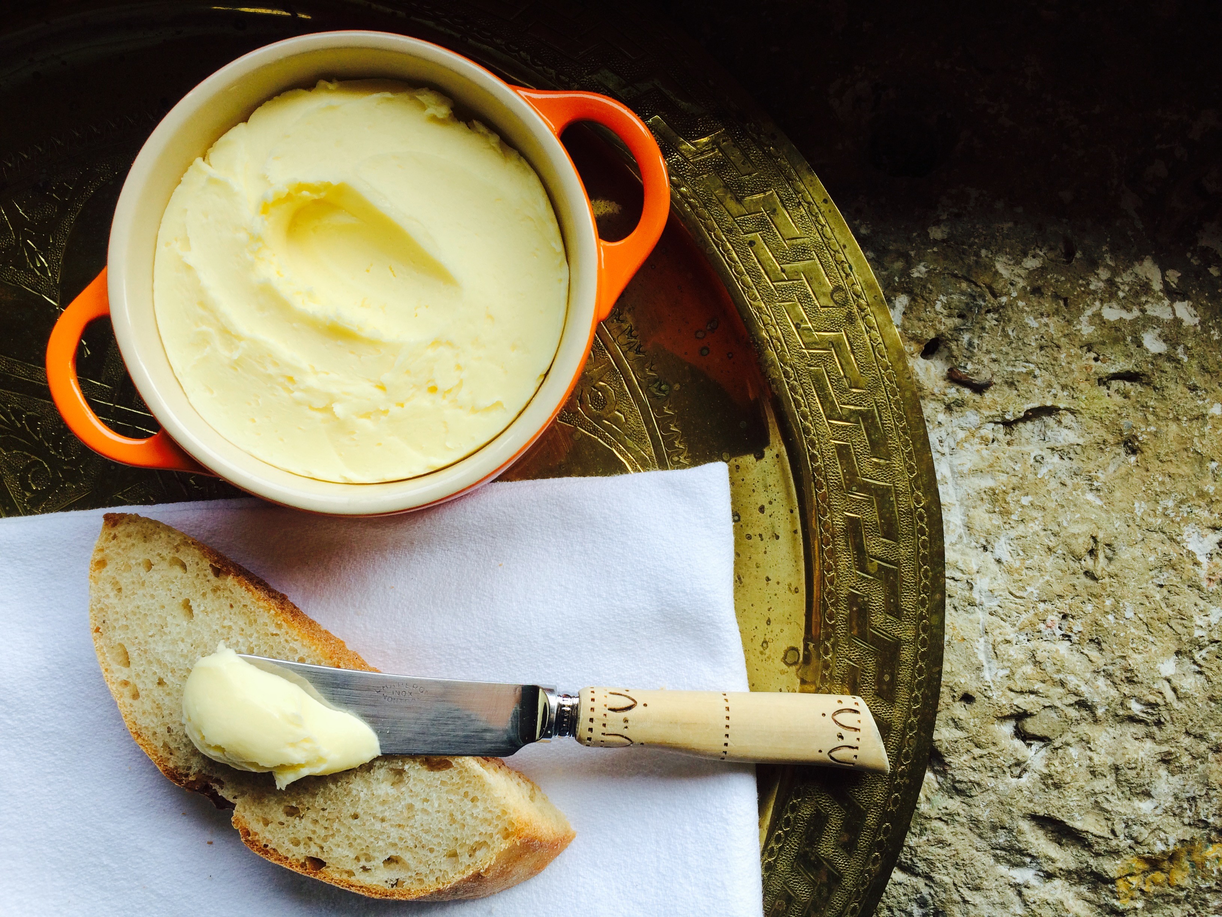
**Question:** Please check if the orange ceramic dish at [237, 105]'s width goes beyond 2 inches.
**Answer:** yep

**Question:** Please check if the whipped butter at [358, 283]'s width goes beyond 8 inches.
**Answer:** nope

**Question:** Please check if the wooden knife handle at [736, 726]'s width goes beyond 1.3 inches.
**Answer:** nope

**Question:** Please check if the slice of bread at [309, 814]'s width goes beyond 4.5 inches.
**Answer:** nope

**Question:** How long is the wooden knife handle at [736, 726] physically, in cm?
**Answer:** 8.0

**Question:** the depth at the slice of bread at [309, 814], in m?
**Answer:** 0.257

